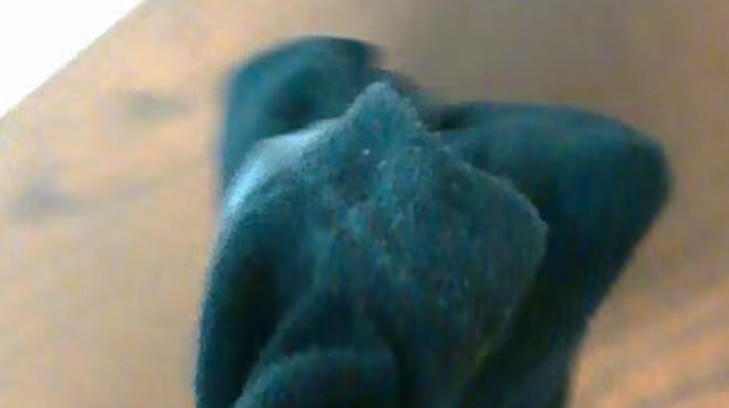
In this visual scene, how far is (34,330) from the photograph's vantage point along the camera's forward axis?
1.154ft

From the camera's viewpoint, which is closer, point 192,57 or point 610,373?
point 610,373

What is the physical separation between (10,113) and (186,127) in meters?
0.133

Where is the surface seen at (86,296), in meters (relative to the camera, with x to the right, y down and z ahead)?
(-0.133, 0.044, 0.344)

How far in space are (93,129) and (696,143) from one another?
0.283 meters

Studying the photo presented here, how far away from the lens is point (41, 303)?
35.5 centimetres

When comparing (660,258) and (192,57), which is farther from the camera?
(192,57)

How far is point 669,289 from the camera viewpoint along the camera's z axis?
0.786 feet

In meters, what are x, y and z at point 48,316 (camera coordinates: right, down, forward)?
(-0.156, 0.056, 0.351)

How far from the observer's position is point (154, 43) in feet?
1.240

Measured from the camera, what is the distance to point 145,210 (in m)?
0.345

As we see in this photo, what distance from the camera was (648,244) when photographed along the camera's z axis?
9.68 inches

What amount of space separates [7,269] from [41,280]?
2.8 cm

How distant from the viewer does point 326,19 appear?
13.15 inches

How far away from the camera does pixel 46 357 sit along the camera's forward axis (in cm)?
34.3

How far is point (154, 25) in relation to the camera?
38.2 cm

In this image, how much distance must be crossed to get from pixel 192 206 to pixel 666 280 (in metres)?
0.201

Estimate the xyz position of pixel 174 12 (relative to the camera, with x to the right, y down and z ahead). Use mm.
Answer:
(-99, -100, 378)

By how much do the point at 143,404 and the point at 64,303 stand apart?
74mm

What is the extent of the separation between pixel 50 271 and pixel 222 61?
0.136m
